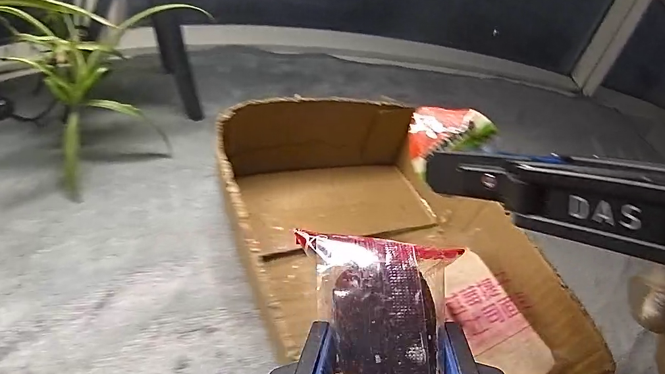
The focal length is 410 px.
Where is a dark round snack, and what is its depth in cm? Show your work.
Position in the image: (385, 321)
Edges: (336, 348), (436, 340)
Apparent span = √((436 − 336)² + (348 − 340)²) = 100 px
Real span ≈ 2.8 cm
Distance = focal length × real span ÷ apparent span = 410 × 2.8 ÷ 100 = 11.5 cm
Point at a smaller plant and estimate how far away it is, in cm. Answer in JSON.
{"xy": [70, 63], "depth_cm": 19.4}
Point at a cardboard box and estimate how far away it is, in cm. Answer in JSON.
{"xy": [330, 167], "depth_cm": 31.7}
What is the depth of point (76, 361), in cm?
15.8
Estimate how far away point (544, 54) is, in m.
0.691
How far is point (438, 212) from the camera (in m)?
0.312
